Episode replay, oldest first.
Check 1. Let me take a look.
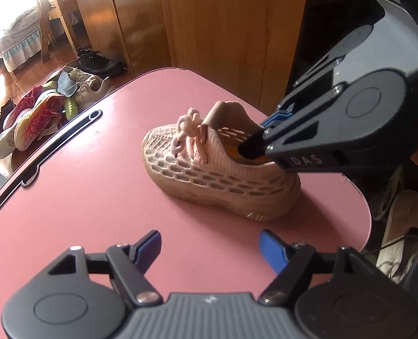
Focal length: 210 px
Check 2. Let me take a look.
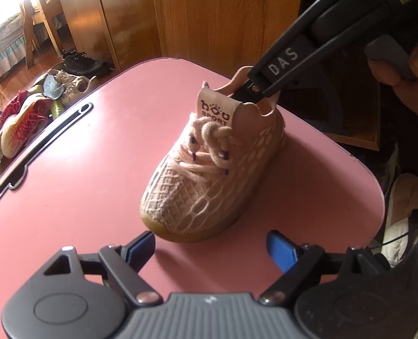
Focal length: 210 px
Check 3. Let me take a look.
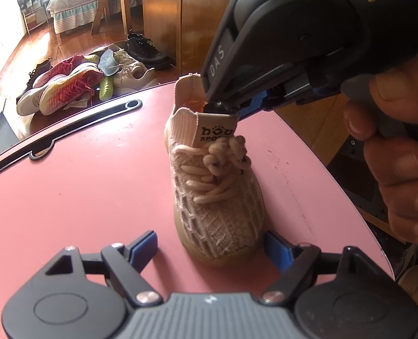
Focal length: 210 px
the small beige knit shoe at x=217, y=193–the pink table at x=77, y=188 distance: 145 millimeters
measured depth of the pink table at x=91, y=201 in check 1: 203 millimeters
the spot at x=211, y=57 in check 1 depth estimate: 318 millimeters
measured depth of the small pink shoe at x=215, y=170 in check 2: 129 millimeters
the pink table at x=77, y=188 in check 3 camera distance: 181 millimeters
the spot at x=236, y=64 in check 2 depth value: 297 millimeters
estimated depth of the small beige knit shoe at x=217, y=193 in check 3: 130 millimeters
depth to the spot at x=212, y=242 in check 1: 176 millimeters
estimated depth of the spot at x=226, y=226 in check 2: 153 millimeters
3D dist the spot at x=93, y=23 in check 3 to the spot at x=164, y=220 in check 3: 1793 millimeters
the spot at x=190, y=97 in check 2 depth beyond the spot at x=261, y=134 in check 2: 103 millimeters
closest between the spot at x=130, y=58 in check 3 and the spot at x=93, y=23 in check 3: the spot at x=130, y=58 in check 3
